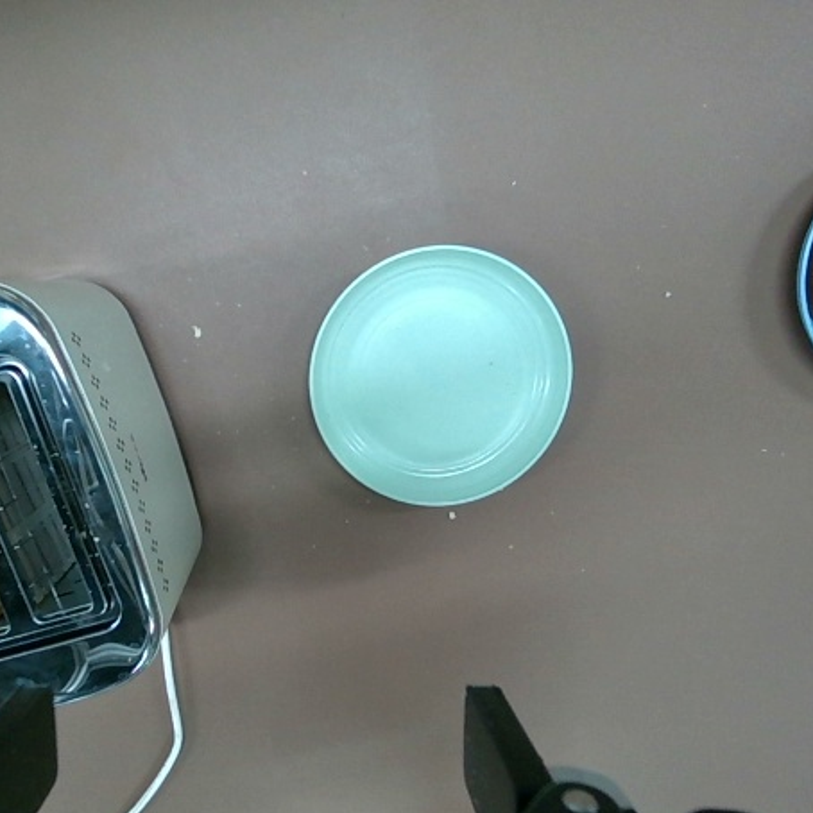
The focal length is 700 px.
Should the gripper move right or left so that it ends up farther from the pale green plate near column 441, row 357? Left
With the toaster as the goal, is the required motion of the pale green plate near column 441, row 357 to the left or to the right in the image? Left
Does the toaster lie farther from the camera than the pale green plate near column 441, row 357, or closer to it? Closer
